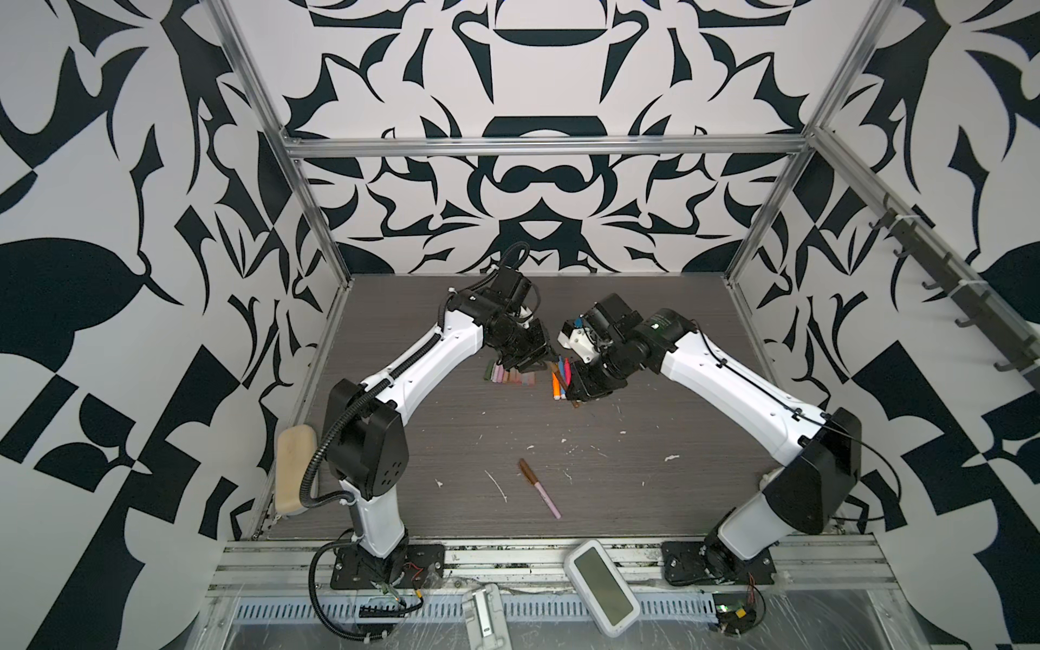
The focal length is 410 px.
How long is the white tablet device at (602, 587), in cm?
14.0
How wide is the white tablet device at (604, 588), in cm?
8.1
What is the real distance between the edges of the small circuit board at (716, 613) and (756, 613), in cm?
7.0
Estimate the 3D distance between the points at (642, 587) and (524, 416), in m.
0.397
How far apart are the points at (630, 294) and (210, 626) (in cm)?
118.1
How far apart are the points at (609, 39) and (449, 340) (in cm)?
67.8
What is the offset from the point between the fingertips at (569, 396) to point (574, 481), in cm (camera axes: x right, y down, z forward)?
2.1, 19.2, 7.5
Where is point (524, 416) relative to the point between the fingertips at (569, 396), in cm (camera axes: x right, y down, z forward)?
-8.4, 8.1, 17.8
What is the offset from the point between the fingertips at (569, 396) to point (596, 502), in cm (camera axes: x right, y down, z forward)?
6.1, 22.3, 4.7
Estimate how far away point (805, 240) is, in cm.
97.2
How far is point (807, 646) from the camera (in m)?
0.678
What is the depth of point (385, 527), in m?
0.608
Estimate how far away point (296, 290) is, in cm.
103.3
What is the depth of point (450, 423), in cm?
94.8
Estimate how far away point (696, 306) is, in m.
1.203
